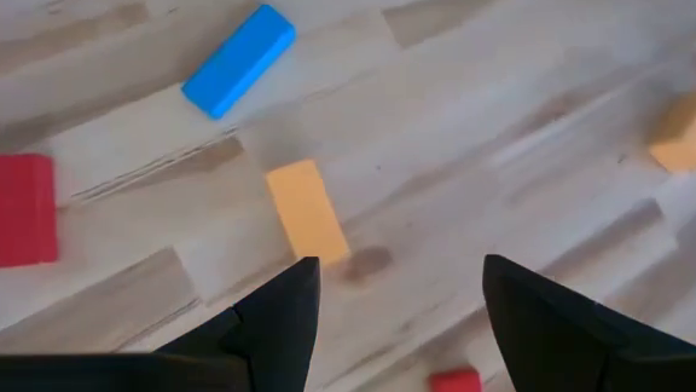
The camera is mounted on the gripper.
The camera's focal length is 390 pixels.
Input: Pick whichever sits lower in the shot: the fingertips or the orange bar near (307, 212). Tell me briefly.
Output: In the shot, the fingertips appear lower than the orange bar near (307, 212).
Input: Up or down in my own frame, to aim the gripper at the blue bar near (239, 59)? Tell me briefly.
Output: Move the gripper up.
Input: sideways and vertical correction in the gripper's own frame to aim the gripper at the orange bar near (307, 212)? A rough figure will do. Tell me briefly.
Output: Shift 5 cm to the left and 3 cm down.
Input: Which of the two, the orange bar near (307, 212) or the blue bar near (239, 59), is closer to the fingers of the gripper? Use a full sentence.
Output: When the orange bar near (307, 212) and the blue bar near (239, 59) are compared by distance to the fingertips, the closer is the orange bar.
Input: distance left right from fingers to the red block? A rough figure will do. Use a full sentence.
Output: The lateral shift required before the jaws line up with the red block is 20 cm to the left.
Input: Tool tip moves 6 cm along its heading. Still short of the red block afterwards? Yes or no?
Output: Yes
